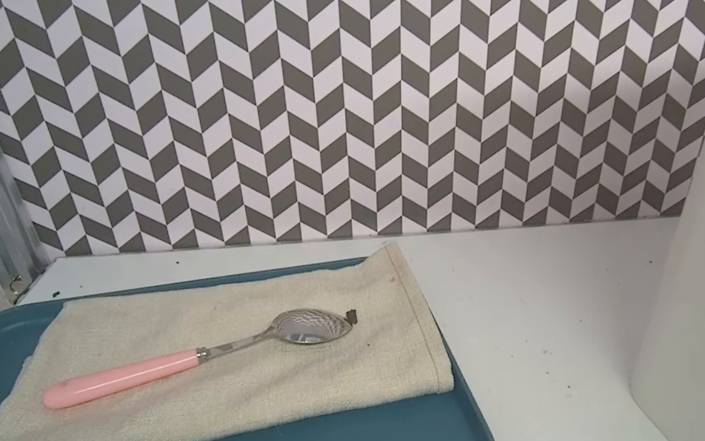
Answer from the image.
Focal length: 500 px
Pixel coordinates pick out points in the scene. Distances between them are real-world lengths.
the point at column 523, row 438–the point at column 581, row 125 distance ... 0.34 meters.
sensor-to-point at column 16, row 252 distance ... 0.47 meters.
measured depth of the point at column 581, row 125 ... 0.50 meters.
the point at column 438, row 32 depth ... 0.45 meters.
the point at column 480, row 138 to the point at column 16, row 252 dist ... 0.45 meters.
